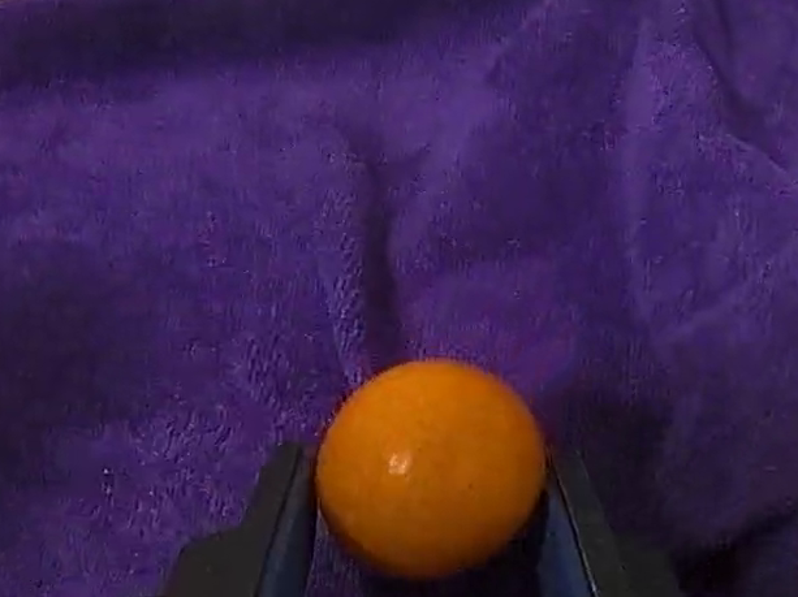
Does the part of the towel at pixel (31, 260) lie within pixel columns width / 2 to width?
no
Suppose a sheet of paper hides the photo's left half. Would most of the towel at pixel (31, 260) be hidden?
yes
